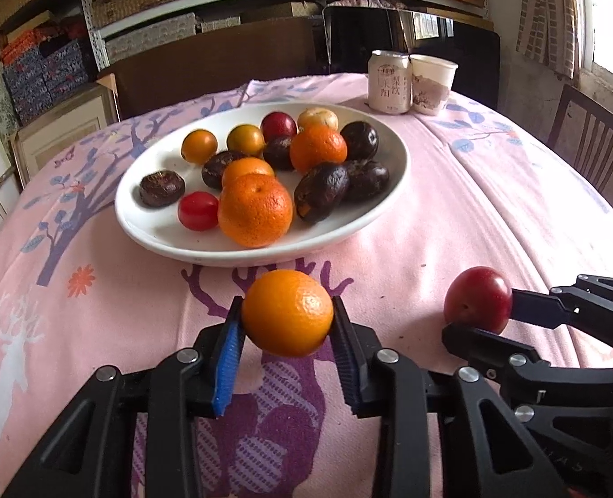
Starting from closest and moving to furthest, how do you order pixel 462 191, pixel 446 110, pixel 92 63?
pixel 462 191, pixel 446 110, pixel 92 63

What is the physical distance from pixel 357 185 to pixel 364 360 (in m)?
0.132

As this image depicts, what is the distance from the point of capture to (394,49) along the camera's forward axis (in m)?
1.885

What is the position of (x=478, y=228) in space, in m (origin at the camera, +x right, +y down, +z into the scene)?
(0.138, -0.015, 0.188)

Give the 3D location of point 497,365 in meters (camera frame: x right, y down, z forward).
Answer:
(0.081, 0.049, 0.088)

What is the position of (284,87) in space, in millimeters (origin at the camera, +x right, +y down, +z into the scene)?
(-36, -296, 444)

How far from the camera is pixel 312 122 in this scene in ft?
0.839

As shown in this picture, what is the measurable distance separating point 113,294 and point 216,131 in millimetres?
223

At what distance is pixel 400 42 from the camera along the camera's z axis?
185.1cm

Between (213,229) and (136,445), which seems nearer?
(136,445)

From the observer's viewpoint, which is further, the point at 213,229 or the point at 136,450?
the point at 213,229

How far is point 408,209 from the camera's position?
0.208m

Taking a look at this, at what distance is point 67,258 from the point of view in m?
0.186

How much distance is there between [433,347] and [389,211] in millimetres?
112

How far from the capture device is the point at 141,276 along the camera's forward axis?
171 millimetres

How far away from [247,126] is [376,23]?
2.391 m

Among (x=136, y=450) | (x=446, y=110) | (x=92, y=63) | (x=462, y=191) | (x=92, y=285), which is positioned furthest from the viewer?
(x=92, y=63)

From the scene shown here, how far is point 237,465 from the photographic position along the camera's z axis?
0.316ft

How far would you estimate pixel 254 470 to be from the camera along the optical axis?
0.095 metres

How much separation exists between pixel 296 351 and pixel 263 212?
0.266ft

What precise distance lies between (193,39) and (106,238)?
0.992 metres

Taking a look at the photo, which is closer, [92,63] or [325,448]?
[325,448]

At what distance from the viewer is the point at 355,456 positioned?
9.9cm
